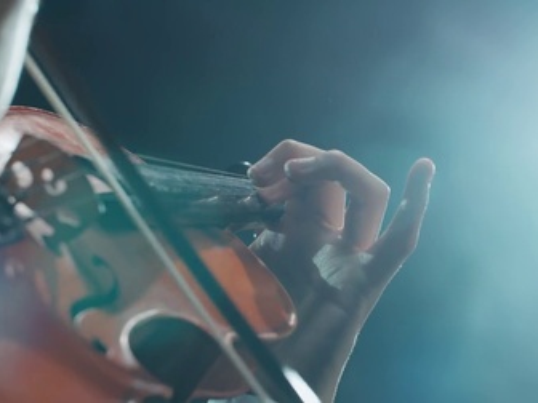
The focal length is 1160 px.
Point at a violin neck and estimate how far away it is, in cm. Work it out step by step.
Pixel: (208, 199)
Opposite edges: (106, 200), (279, 218)
Span in the image = √((279 - 106)² + (218 - 200)²) = 174 px
Real span ≈ 8.5 cm
Depth = focal length × real span / span in the image = 1160 × 8.5 / 174 = 56.7 cm
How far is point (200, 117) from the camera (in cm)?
78.1
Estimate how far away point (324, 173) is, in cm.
59.6
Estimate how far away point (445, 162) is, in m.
0.835
